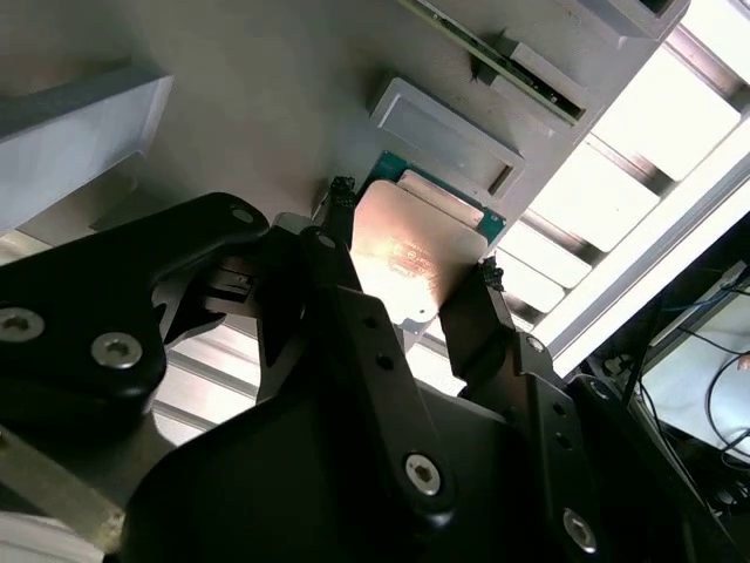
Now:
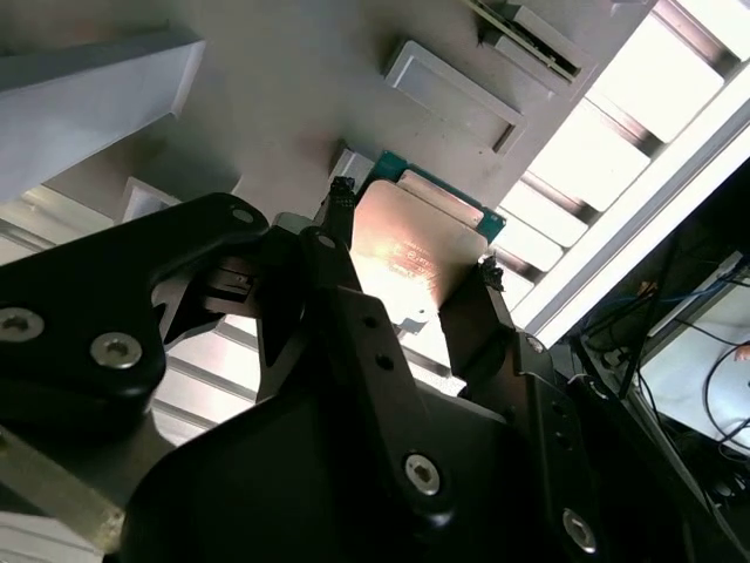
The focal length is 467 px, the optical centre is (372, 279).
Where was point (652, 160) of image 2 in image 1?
[661, 198]
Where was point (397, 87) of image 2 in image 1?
[383, 127]
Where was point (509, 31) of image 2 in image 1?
[505, 70]
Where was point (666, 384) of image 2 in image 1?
[668, 393]
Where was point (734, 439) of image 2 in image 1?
[736, 447]
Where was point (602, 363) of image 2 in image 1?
[603, 369]
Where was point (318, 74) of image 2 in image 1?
[297, 111]
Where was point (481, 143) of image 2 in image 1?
[475, 184]
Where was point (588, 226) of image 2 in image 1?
[592, 267]
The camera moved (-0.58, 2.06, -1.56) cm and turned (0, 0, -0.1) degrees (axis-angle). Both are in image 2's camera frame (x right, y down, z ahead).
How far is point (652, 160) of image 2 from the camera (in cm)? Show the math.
Same point in image 1: (661, 198)
Lens distortion: small
Without the rotation = (661, 198) rotated by (0, 0, 0.1) degrees = (661, 199)
Parallax in y = 199 - 160 = 39 px
Pixels from centre = 199 - 279 = -80 px
Depth = (focal length * move down - pixels from centre * move ahead) / parallax = (467 * 2.06 - (-80) * (-1.56)) / 39 = (962.02 - 124.8) / 39 = 837.22 / 39 = 21.5 cm
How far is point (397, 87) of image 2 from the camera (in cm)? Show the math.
Same point in image 1: (383, 127)
Lens distortion: small
Without the rotation = (383, 127) rotated by (0, 0, 0.1) degrees = (383, 127)
Parallax in y = 127 - 87 = 40 px
Pixels from centre = 127 - 279 = -152 px
Depth = (focal length * move down - pixels from centre * move ahead) / parallax = (467 * 2.06 - (-152) * (-1.56)) / 40 = (962.02 - 237.12) / 40 = 724.9 / 40 = 18.1 cm
